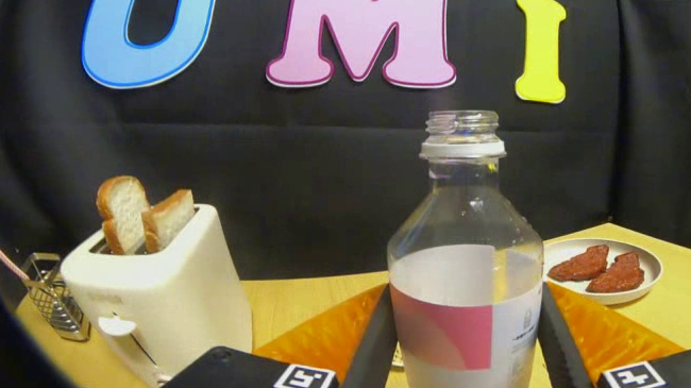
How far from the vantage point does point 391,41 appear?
55.4cm

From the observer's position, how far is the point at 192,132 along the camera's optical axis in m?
0.513

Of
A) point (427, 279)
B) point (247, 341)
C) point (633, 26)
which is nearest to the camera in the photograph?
point (427, 279)

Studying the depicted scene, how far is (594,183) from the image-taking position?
2.536 ft

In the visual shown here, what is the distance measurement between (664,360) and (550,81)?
0.803m

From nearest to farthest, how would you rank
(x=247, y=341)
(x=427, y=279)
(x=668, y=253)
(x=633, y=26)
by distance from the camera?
(x=427, y=279)
(x=247, y=341)
(x=668, y=253)
(x=633, y=26)

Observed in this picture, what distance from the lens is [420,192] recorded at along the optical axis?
63.0 centimetres

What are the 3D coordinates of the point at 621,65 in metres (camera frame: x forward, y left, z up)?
(0.730, -0.801, 0.440)

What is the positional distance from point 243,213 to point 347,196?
0.589ft

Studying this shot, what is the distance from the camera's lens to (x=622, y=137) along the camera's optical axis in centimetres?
78.2

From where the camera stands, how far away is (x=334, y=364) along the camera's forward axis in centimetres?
9.6

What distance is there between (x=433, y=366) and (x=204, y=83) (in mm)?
532

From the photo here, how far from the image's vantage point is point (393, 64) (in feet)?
1.854

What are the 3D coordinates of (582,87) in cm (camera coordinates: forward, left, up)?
(69.4, -58.7, 30.9)

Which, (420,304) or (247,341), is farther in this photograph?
(247,341)

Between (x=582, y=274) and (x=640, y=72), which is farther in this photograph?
(x=640, y=72)

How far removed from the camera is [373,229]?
2.040 ft

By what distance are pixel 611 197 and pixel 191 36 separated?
3.738ft

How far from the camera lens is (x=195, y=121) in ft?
1.673

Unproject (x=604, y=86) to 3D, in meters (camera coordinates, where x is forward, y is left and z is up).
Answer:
(0.717, -0.695, 0.336)

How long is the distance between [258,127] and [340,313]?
461 millimetres

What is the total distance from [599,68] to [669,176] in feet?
1.388

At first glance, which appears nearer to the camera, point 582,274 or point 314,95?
point 582,274
